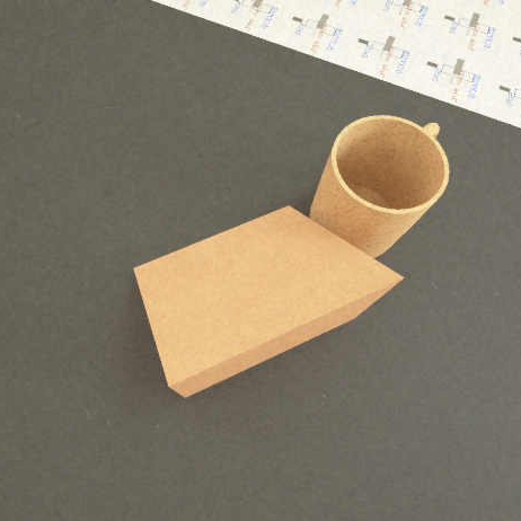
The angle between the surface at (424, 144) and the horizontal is 90 degrees.
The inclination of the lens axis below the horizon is 67 degrees.
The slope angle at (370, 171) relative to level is 89 degrees.
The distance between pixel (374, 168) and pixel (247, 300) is 177 mm.
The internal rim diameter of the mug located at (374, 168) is 75 mm.
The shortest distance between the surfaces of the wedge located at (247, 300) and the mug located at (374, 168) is 6 mm.
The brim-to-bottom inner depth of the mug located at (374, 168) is 84 mm.
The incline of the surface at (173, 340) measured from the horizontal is 41 degrees.
